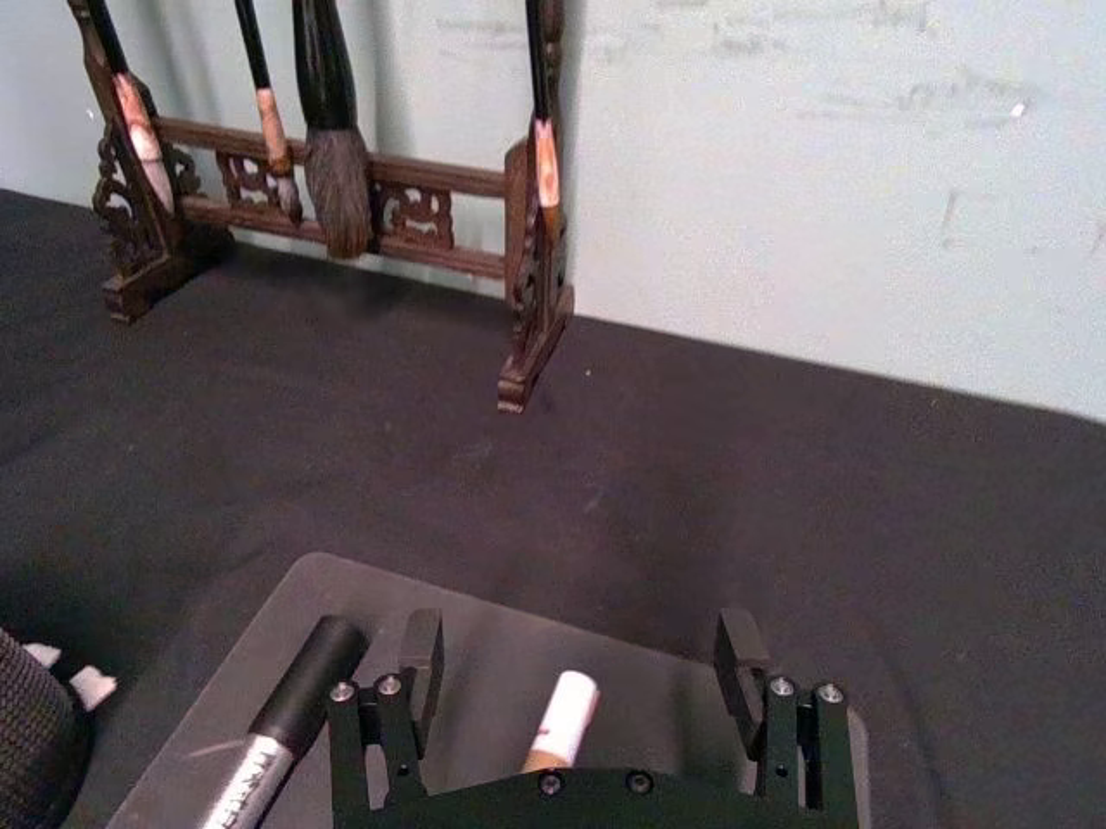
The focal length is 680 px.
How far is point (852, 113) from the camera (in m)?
0.30
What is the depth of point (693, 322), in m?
0.40
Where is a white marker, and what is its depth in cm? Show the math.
Location: (557, 722)
Edge pixels: (543, 718), (582, 733)
Span in the image = √((582 − 543)² + (733 − 718)²) = 42 px
Actual span ≈ 1.4 cm
Depth = focal length × actual span / span in the image = 680 × 1.4 / 42 = 22.7 cm
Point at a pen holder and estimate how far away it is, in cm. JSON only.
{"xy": [26, 727], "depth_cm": 20.0}
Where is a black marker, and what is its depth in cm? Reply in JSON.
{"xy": [286, 734], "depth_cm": 21.8}
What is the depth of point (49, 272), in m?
0.45
